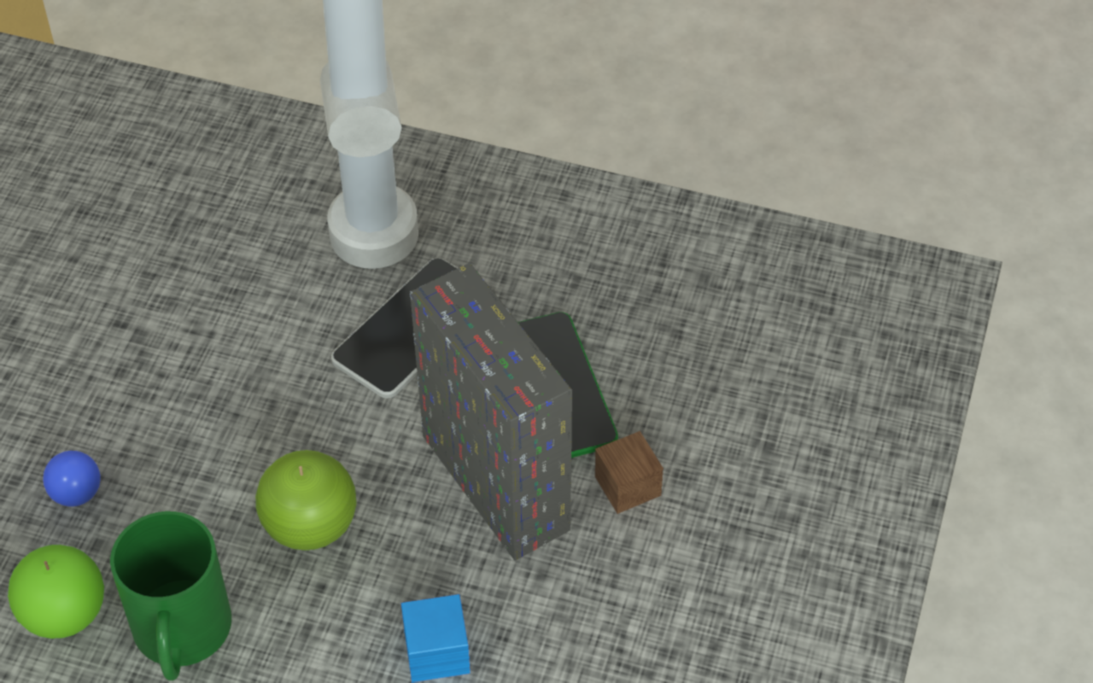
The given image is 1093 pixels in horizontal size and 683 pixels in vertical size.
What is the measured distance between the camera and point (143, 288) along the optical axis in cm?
192.0

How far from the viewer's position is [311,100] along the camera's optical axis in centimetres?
320.5

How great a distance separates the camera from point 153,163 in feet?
6.612

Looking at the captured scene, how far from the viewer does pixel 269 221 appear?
1.970 meters

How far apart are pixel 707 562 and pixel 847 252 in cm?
36.7

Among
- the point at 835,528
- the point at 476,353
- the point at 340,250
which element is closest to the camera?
the point at 476,353

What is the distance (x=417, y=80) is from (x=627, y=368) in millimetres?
1458

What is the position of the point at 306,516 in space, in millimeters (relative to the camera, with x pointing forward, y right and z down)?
(1693, -195, 142)

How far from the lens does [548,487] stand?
168.5 cm

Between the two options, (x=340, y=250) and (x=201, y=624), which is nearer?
(x=201, y=624)

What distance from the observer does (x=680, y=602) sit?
1.717 meters

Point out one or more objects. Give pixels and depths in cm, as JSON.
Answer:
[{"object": "ball", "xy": [72, 478], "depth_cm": 174.2}, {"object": "block", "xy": [435, 638], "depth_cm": 164.3}]

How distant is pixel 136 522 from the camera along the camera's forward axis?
5.387 feet

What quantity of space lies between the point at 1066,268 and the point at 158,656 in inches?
69.88

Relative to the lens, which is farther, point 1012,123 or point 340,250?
point 1012,123

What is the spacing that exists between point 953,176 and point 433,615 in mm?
1674

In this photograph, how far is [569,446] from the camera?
1.657 meters

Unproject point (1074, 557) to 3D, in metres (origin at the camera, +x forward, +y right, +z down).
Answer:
(2.703, 0.685, 0.279)
